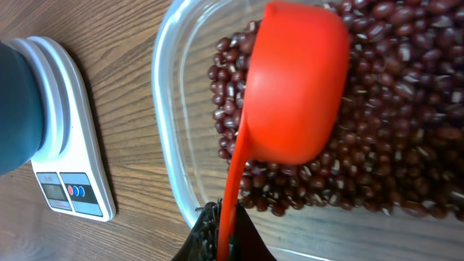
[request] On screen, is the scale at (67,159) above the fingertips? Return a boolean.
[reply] True.
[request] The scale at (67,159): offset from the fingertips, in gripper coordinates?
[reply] 187 mm left; 70 mm down; 155 mm forward.
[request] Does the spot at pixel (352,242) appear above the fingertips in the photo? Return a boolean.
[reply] False.
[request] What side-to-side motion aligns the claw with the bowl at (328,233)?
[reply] 61 mm right.
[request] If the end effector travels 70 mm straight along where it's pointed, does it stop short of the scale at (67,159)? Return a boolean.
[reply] True
